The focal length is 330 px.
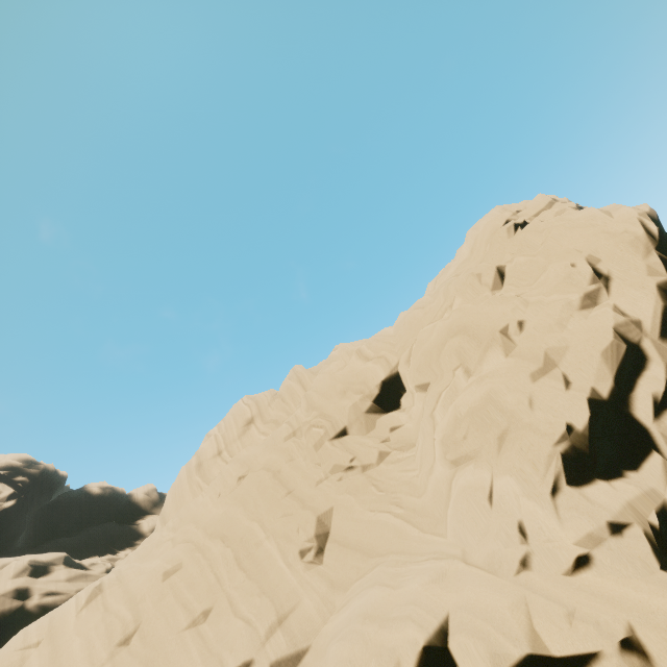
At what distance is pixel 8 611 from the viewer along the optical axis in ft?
130

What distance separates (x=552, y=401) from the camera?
990cm

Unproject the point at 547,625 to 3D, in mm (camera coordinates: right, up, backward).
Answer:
(4608, -6290, -7176)

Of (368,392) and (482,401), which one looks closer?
(482,401)

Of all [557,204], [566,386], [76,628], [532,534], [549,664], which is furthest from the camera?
[557,204]

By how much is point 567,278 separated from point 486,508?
8465 millimetres

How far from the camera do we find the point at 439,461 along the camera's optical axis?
12.2 meters

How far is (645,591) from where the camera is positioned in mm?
7102

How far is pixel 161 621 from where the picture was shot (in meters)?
11.7

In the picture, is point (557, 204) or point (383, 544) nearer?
point (383, 544)

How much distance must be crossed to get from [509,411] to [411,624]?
6.24 metres

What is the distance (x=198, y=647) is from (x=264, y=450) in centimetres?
1060

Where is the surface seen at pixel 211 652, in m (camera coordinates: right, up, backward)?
(-3.84, -10.01, -10.45)

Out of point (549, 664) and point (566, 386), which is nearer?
point (549, 664)

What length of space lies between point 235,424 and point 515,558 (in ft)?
71.7

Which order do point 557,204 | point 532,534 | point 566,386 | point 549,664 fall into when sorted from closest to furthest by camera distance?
1. point 549,664
2. point 532,534
3. point 566,386
4. point 557,204

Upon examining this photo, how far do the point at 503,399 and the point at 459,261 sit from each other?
41.5 ft

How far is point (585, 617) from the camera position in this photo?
7.09m

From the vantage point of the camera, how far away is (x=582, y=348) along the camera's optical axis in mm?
10445

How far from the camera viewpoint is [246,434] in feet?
84.8

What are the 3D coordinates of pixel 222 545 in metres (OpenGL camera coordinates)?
(-4.83, -9.23, -14.51)

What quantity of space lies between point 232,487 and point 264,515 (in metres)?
4.35

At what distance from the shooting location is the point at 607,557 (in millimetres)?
7824
